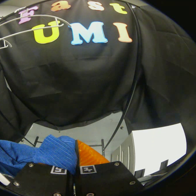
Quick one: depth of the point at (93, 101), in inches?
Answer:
42 inches.
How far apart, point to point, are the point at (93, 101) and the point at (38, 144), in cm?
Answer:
88 centimeters.
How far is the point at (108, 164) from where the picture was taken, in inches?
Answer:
3 inches.
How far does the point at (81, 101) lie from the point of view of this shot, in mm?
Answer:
1019 millimeters.
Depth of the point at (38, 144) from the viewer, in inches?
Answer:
31 inches.
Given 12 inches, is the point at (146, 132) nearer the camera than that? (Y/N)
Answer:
N.
